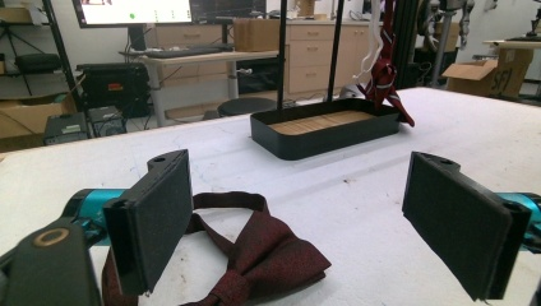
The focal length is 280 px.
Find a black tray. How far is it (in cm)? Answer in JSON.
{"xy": [303, 144], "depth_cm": 30.3}
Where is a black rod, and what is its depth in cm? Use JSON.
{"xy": [331, 79], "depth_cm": 42.5}
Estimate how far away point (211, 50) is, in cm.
157.2
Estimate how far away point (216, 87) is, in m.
2.006
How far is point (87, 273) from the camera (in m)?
0.047
